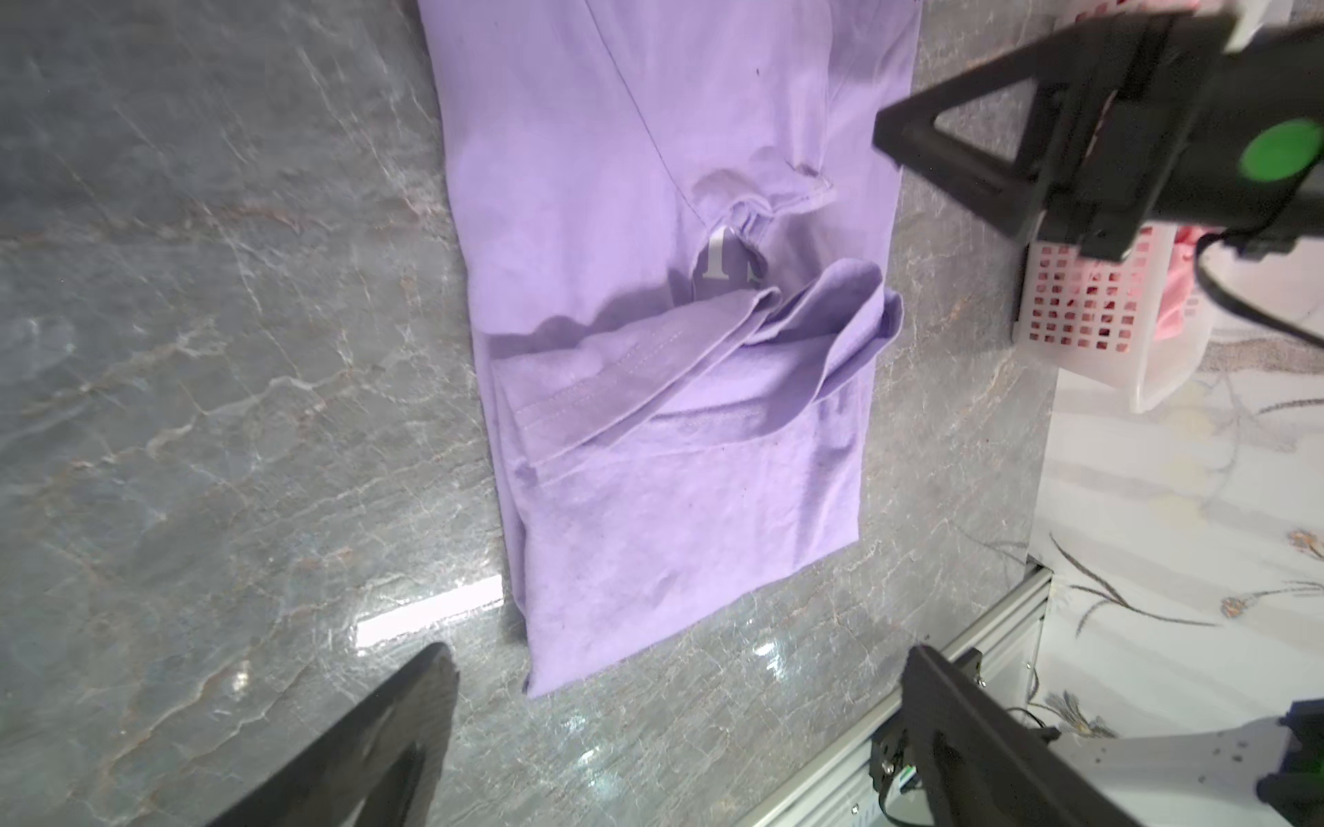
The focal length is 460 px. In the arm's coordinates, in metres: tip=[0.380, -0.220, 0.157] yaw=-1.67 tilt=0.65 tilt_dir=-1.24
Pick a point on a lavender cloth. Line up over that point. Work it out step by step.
Lavender cloth: at (641, 125)
Where the gripper would land: (493, 471)
Error right in the image ≈ 0.074 m
Error up in the image ≈ 0.143 m
Image right, in the arm's axes = (cos(yaw), sin(yaw)) = (cos(-1.67), sin(-1.67)) = (-0.099, -0.995)
Image up, in the arm's axes = (-sin(yaw), cos(yaw)) = (0.995, -0.099)
Move = error right * image right + error up * image up = 0.074 * (-0.099, -0.995) + 0.143 * (0.995, -0.099) = (0.135, -0.088) m
Goal = tip + move = (0.380, -0.220) + (0.135, -0.088) = (0.515, -0.308) m
Length of the move = sqrt(0.135^2 + (-0.088)^2) = 0.161 m
Already lined up (within 0.02 m)? 0.161 >= 0.02, so no
